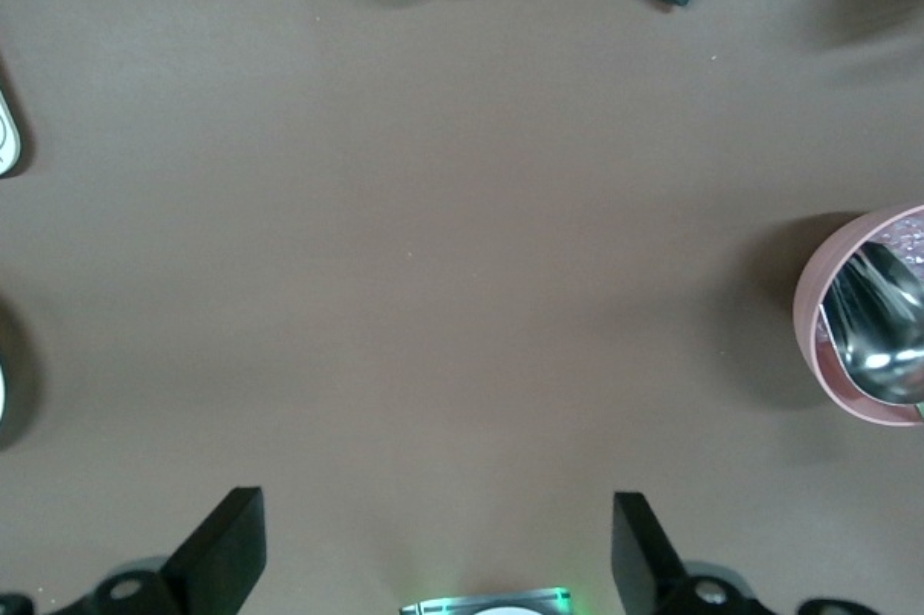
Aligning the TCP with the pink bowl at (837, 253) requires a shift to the right.
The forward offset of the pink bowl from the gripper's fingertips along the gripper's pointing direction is 31.0cm.
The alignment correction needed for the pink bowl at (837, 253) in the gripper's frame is 29.7cm right and 5.3cm up.
